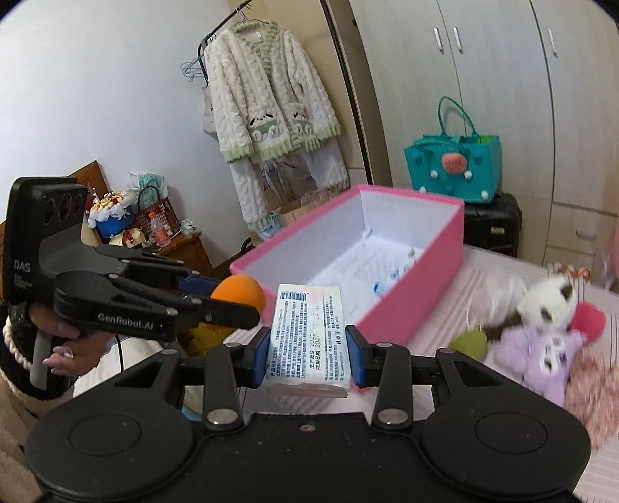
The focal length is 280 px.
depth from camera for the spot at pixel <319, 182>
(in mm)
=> 1454 mm
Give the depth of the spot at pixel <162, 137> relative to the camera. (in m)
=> 1.348 m
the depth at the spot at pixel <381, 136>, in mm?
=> 1248 mm
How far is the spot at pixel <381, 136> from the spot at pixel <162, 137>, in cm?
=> 117.2 cm
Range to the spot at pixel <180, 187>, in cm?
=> 151.4 cm
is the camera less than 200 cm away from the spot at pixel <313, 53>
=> yes
